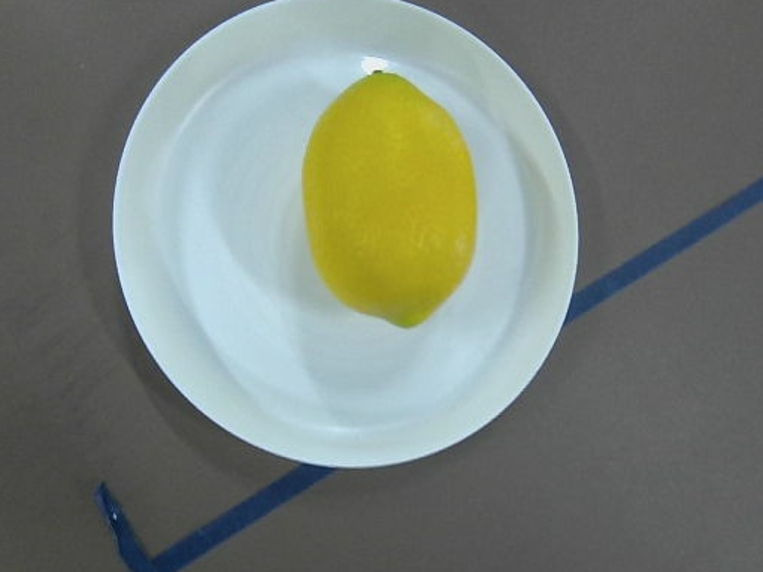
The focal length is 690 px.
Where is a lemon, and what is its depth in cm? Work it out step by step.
Position in the image: (391, 244)
Endpoints: (303, 199), (475, 199)
Apparent span = 475 − 303 = 172 px
Actual span ≈ 6.5 cm
Depth = focal length × actual span / apparent span = 690 × 6.5 / 172 = 26.1 cm
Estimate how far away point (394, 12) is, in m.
0.28
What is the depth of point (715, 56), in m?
0.32
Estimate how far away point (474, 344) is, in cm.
29.2
